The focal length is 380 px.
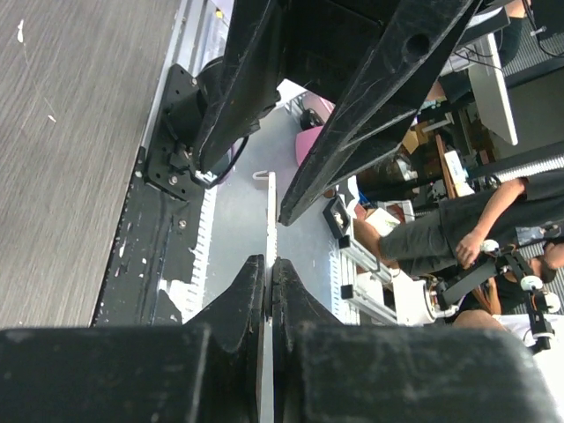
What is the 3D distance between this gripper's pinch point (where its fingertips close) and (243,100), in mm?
68

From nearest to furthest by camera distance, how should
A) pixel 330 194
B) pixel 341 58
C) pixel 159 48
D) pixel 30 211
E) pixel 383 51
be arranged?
1. pixel 383 51
2. pixel 341 58
3. pixel 30 211
4. pixel 159 48
5. pixel 330 194

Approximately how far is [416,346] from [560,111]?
340.7 centimetres

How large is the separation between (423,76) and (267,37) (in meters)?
0.07

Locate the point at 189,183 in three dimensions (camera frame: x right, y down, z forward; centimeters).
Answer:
(-12.0, -3.6, 49.3)

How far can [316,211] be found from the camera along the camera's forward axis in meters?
0.81

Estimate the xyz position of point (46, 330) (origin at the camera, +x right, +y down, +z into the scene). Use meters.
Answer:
(-0.021, 0.011, 0.033)

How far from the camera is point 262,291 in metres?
0.10

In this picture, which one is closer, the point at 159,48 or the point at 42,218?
the point at 42,218

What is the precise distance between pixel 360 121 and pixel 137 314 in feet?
1.10

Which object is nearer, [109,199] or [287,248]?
[109,199]

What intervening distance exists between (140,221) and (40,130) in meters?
0.13

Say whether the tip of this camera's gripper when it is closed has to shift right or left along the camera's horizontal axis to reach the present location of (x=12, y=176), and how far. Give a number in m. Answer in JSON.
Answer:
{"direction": "left", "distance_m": 0.227}

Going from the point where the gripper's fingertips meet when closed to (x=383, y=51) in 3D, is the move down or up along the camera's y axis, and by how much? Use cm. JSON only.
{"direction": "up", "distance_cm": 7.4}

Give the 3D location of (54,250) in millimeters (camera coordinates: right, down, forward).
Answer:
(-205, 35, 334)

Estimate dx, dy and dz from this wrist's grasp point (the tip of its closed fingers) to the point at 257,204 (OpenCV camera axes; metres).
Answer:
(-0.033, -0.030, 0.477)

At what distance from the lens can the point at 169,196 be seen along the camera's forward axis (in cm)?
46.6

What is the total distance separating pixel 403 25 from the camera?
0.13 metres

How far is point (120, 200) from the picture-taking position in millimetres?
407

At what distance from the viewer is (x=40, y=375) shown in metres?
0.03

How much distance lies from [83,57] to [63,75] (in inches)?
1.58

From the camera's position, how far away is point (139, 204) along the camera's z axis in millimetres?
428

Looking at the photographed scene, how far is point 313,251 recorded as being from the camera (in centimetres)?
74.8

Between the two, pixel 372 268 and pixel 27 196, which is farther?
pixel 372 268

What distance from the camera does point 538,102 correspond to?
280.0 centimetres

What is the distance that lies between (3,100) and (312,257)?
541 millimetres

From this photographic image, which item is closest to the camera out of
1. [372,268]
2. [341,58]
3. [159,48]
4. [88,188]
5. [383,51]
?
[383,51]
